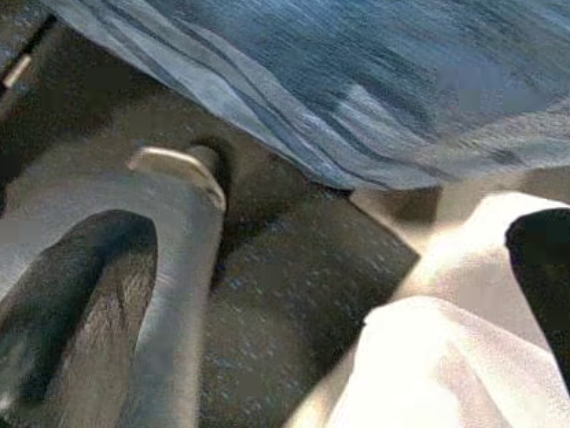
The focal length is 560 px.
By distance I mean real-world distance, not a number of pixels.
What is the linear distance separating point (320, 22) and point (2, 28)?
1.704 feet

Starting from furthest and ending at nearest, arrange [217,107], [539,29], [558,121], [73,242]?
[217,107], [558,121], [539,29], [73,242]

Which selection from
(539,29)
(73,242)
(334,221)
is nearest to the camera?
(73,242)

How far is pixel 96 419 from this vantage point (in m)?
0.074

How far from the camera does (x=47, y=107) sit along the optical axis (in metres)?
0.575

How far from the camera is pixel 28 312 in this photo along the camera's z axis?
0.064 meters

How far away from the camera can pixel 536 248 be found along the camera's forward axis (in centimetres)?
9.4

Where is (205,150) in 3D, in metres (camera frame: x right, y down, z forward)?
(-0.085, -0.068, 0.585)

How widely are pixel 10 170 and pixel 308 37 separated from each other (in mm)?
515

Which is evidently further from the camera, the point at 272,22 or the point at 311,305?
the point at 311,305

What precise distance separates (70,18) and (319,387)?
485 mm

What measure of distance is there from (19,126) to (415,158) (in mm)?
485

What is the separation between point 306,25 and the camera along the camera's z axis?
0.163 m

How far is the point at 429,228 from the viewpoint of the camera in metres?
0.631

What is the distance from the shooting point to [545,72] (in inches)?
5.33

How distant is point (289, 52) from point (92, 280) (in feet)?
0.439

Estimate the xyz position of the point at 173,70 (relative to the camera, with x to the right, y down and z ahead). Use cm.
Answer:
(-6.4, -8.2, 31.2)

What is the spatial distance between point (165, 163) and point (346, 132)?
0.090 metres

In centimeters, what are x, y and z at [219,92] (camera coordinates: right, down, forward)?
(-3.8, -7.0, 31.5)

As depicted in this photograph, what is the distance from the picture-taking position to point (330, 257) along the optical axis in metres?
0.624

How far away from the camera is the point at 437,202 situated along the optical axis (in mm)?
631

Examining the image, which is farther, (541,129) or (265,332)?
(265,332)
